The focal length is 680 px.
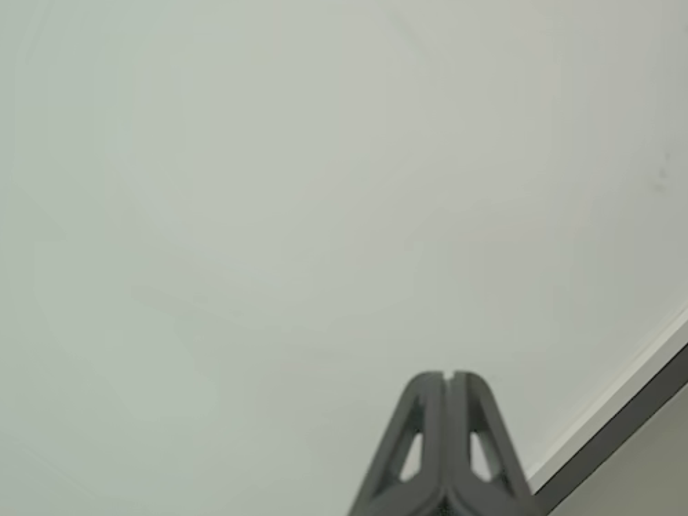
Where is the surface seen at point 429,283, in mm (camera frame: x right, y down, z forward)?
(86, 26, 687)

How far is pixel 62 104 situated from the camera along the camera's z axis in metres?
0.644

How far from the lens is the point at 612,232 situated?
648mm

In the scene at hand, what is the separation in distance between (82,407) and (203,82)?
39.2cm

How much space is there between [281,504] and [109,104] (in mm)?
488

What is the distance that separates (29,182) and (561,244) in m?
0.501

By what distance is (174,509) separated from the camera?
84.3cm

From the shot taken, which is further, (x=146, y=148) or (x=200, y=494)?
(x=200, y=494)

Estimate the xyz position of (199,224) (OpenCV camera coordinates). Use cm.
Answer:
(-13.5, -3.0, 68.1)

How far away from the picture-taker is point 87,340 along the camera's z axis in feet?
2.450

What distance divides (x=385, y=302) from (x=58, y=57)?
354 mm

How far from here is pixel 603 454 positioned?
0.761 metres

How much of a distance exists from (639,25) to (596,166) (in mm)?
124

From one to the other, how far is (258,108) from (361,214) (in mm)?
130

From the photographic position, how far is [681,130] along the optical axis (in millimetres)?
602

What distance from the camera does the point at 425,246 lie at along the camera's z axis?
0.671m

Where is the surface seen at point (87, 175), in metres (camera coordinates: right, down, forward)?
(-0.229, -0.071, 0.670)

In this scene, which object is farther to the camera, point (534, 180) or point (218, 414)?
point (218, 414)

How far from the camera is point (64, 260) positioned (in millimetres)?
709

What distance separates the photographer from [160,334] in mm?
737

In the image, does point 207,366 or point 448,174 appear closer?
point 448,174
